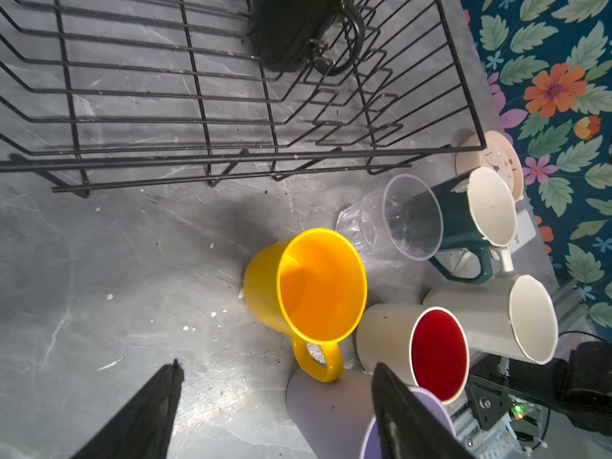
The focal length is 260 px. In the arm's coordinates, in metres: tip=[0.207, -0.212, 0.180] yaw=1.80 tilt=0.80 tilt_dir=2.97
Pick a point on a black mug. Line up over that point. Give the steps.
Black mug: pixel (292, 35)
Spot straight below the gripper: (205, 335)
Offset right in the picture ≈ 0.054 m
Offset up in the picture ≈ 0.272 m
Picture right, in the arm's axes = (cos(yaw), sin(yaw)) = (cos(1.80), sin(1.80)) = (-0.227, 0.974)
Picture up, in the arm's axes = (-sin(yaw), cos(yaw)) = (-0.974, -0.227)
Move = offset right × picture right + offset up × picture up = 0.054 × (-0.227, 0.974) + 0.272 × (-0.974, -0.227) = (-0.277, -0.009) m
Target = tip + move = (0.207, -0.212) + (-0.277, -0.009) = (-0.070, -0.221) m
Distance to move = √((-0.277)² + (-0.009)²) = 0.277 m
Lined up already (within 0.02 m)? 0.277 ≥ 0.02, so no
